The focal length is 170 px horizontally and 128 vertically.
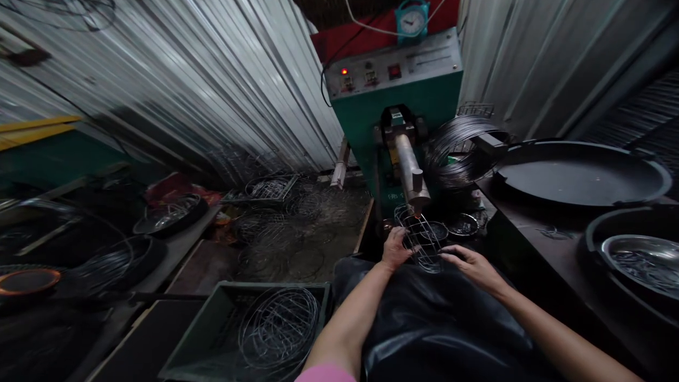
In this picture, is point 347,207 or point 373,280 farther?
point 347,207

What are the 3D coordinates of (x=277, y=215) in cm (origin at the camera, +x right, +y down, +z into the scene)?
(-46.5, 25.4, 140.5)

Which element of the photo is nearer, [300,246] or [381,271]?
[381,271]

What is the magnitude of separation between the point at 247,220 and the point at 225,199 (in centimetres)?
36.3

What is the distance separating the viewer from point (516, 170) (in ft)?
1.801

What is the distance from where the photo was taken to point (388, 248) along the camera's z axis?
17.07 inches

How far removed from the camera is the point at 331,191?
147.6cm

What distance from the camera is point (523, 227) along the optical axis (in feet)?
1.553

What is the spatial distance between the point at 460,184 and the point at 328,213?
39.70 inches

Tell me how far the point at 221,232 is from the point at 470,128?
6.066 feet

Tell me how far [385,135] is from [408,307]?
614 mm

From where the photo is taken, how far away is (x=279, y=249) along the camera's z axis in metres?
1.250

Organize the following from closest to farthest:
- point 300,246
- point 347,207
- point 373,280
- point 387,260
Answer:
point 373,280 → point 387,260 → point 300,246 → point 347,207

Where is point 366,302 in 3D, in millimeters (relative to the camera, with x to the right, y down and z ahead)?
(56, 296, 333)

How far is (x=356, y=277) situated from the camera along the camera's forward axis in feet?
1.682

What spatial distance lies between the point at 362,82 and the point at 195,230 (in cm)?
152.9

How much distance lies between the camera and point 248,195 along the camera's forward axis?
1.460 m

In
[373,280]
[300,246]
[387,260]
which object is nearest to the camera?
[373,280]

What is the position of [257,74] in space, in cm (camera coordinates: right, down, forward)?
(-42.7, -83.1, 101.6)

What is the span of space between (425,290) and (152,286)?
1.296 m

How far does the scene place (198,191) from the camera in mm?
1771

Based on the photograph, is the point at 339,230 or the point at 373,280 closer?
the point at 373,280

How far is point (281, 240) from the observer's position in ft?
4.175
